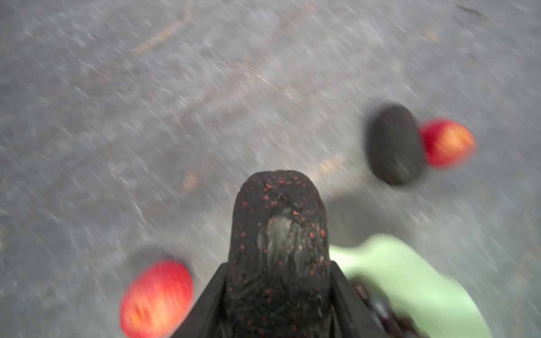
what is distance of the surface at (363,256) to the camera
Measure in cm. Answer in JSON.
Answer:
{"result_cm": 16.4}
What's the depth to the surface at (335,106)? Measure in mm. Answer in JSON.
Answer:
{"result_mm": 247}
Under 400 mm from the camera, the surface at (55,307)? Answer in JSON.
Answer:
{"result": true}
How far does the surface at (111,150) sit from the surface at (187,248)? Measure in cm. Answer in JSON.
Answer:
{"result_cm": 13.7}
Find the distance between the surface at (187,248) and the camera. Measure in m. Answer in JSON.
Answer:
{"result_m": 0.209}
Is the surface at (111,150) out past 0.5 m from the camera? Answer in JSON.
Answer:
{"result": false}
